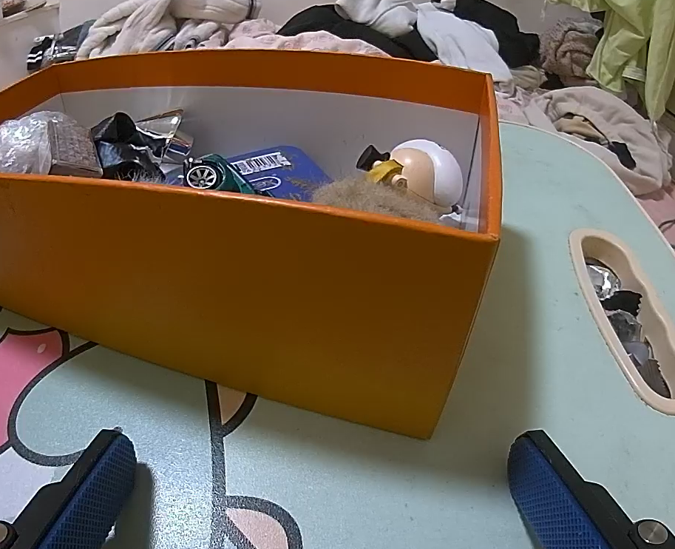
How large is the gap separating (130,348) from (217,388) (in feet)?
0.107

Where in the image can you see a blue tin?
(270, 167)

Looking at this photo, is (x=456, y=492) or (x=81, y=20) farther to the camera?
(x=81, y=20)

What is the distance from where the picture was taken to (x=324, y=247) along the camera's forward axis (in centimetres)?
8.6

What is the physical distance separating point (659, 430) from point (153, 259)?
162mm

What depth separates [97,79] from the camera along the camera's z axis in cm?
20.8

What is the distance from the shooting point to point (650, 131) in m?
0.688

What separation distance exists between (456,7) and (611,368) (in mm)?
1144

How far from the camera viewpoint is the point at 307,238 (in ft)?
0.282

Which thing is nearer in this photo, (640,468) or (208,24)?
(640,468)

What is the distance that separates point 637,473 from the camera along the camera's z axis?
0.345 ft

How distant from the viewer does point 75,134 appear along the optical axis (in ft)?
0.529

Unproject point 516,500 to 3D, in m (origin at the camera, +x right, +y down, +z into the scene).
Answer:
(0.047, 0.058, 0.101)

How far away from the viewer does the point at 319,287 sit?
0.093 metres

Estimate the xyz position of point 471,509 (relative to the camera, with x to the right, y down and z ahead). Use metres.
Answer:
(0.035, 0.059, 0.101)

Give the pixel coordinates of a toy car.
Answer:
(211, 176)

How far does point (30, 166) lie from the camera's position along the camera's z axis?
5.68 inches

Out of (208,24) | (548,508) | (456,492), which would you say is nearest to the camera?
(548,508)

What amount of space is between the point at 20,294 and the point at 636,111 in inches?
41.49
